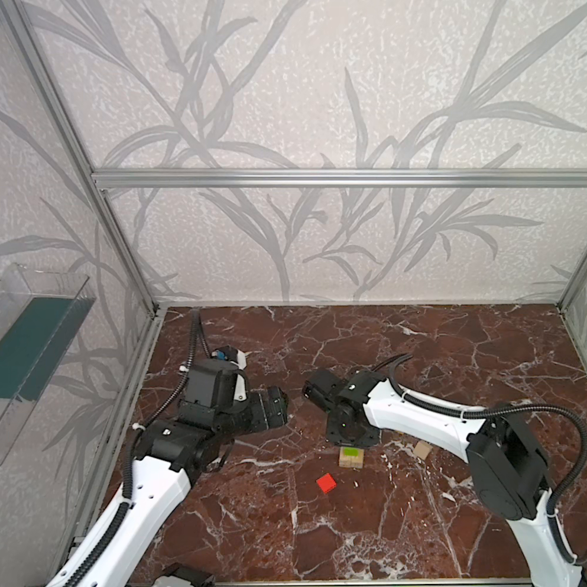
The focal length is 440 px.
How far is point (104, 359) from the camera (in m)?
1.063
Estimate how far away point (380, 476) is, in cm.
91.9
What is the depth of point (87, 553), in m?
0.430
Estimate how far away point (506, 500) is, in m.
0.537
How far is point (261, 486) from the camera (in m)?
0.907
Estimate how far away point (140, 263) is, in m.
1.162
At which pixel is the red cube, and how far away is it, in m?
(326, 482), 0.904 m
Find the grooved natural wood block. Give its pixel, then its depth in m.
(348, 457), 0.913 m
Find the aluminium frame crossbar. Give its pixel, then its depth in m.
(101, 178), 0.956 m
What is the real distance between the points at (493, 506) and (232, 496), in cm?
54.1
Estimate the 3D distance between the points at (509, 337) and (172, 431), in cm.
93.0
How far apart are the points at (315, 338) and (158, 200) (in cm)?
50.7
